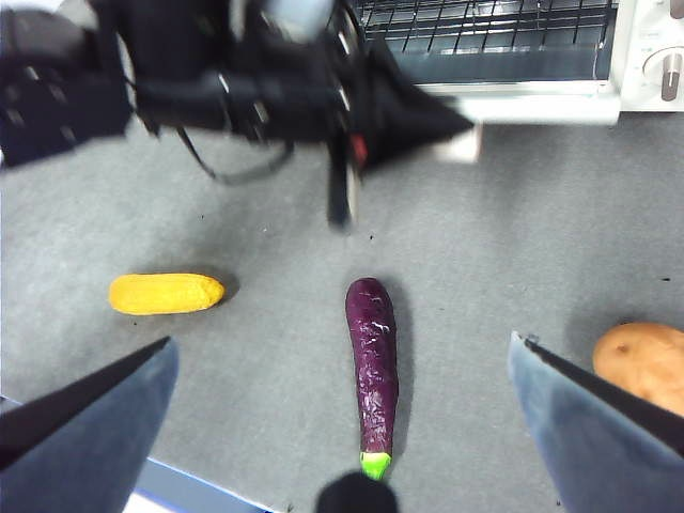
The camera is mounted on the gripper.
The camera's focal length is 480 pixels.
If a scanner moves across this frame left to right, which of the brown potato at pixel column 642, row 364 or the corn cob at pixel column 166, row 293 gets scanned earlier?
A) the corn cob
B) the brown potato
A) the corn cob
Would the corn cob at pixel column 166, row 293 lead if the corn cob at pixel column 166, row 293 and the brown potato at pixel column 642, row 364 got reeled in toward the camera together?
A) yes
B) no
B) no
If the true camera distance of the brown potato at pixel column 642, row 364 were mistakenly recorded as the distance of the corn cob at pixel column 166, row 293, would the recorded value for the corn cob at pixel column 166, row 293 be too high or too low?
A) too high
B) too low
B) too low
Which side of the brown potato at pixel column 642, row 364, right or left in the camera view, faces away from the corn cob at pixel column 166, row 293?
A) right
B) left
A) right
